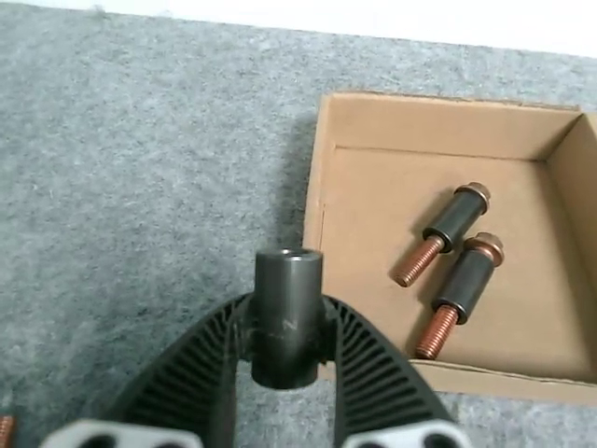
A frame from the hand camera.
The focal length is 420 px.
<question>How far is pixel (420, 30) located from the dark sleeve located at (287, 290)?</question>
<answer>31.5 centimetres</answer>
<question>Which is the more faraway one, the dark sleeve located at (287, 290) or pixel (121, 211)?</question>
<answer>Pixel (121, 211)</answer>
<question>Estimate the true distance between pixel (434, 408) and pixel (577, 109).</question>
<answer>22.8 centimetres</answer>
